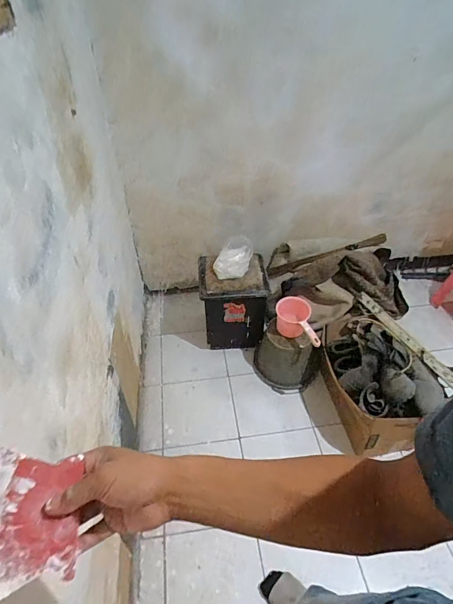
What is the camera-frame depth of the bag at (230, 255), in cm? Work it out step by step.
Edge pixels: (246, 237), (220, 280)
Physical size parallel to the image plane ~ 21.7 cm
Apparent size = sqrt((246 - 220)**2 + (280 - 237)**2) = 50 px
Focal length ~ 370 px
Depth = focal length * physical size / apparent size = 370 * 21.7 / 50 = 160.6 cm
